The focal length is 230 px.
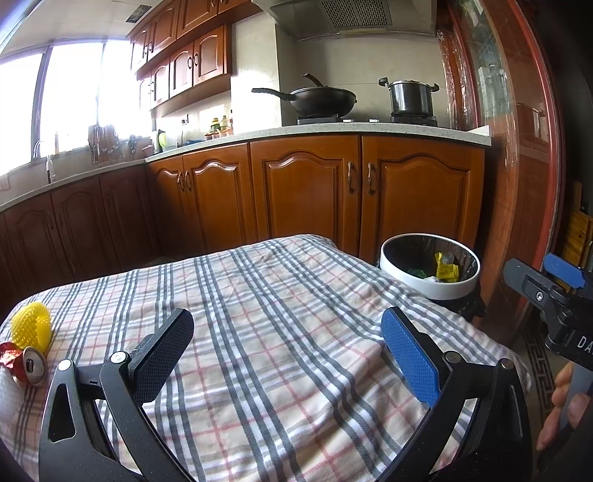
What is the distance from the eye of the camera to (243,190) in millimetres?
990

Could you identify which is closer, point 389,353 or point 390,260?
point 389,353

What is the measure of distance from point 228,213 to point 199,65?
1095 mm

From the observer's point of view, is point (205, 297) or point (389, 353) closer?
point (389, 353)

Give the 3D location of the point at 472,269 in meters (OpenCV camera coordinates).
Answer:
(0.345, 0.048, 0.318)

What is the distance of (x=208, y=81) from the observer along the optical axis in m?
1.172

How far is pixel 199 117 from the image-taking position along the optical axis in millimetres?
1594

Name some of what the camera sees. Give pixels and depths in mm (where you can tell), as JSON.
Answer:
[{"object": "wok", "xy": [321, 98], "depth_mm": 841}, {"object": "red wrapper", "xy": [11, 362]}, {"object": "checked cloth", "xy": [259, 315], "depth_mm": 296}, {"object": "yellow foam net", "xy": [32, 328]}, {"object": "pot", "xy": [411, 96], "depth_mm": 698}, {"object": "crushed can", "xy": [34, 367]}]

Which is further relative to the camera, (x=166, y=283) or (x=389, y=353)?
(x=166, y=283)

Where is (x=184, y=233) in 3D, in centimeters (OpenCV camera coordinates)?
(-61.9, -6.2, 130.2)

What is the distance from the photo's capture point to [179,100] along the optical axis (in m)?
1.444

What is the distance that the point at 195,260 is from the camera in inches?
17.74

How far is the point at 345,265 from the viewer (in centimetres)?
38.5

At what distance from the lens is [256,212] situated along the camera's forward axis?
1002 millimetres

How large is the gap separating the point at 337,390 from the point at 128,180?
1.571m

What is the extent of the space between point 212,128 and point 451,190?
5.221 feet

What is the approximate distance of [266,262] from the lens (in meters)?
0.434

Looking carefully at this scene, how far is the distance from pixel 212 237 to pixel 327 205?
66.2cm
